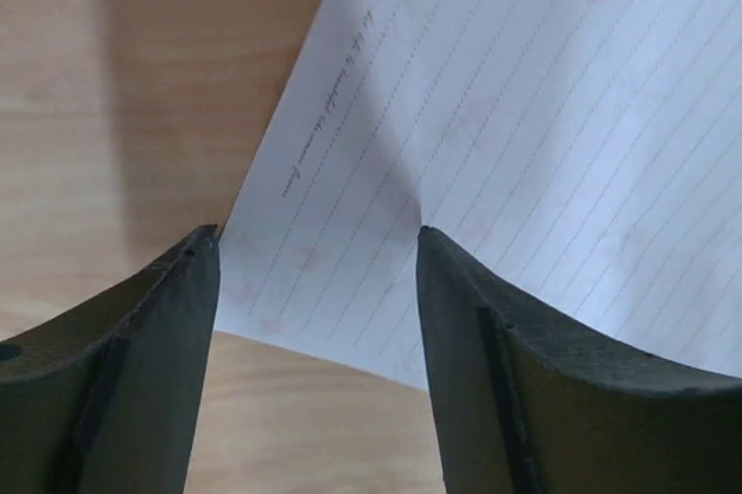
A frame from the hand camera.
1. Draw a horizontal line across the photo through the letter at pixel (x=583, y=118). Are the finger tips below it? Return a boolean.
True.
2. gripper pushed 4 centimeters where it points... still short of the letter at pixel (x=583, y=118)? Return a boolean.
False
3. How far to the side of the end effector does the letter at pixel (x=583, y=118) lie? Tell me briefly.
From here, 6.5 centimeters right.
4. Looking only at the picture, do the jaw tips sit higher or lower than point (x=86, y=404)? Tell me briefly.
The jaw tips are higher in the picture.
